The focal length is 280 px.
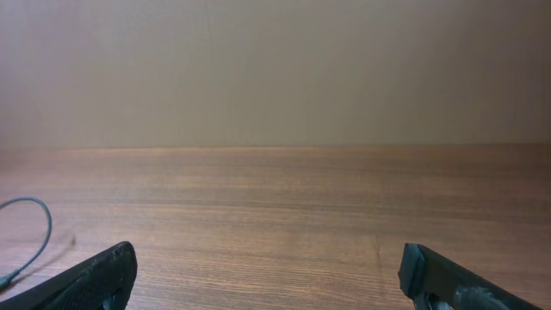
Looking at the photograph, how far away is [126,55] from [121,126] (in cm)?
17.6

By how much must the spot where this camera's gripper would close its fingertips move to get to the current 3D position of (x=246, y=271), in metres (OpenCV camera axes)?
(-0.030, 0.102, 0.229)

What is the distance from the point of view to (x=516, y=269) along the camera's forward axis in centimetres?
29.8

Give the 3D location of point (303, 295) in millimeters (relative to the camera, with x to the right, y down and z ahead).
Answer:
(32, 147, 289)

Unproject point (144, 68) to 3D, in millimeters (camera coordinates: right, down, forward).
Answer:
(-283, -188, 611)

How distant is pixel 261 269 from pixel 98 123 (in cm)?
60.0

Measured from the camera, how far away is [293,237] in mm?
369

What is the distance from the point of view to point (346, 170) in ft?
1.716

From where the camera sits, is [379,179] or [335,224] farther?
[379,179]

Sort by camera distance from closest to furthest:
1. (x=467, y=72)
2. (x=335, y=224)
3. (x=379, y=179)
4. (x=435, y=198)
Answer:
(x=335, y=224) → (x=435, y=198) → (x=379, y=179) → (x=467, y=72)

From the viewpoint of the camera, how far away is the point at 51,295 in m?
0.059

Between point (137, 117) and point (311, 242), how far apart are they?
0.528 meters

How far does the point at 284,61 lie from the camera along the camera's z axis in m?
0.561

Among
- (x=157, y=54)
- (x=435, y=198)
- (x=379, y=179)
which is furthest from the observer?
(x=157, y=54)

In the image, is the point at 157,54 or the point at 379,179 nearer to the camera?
the point at 379,179

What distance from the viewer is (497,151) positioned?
54.2 centimetres

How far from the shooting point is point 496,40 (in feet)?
1.612

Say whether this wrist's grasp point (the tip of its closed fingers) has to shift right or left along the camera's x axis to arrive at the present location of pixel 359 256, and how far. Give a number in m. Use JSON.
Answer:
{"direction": "right", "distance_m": 0.103}

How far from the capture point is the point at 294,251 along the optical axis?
1.137 feet

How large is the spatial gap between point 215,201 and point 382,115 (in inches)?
14.93

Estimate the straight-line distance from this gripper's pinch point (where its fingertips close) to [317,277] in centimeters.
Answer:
24.1

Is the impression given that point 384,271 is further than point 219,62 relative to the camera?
No

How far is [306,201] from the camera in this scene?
0.443m

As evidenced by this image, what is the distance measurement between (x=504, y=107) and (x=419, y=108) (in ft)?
0.515

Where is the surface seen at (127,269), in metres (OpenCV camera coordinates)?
(-0.047, 0.037, 0.089)

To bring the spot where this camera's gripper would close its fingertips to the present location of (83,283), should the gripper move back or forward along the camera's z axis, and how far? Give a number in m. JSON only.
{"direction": "back", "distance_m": 0.026}

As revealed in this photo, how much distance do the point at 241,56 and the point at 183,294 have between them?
17.47 inches
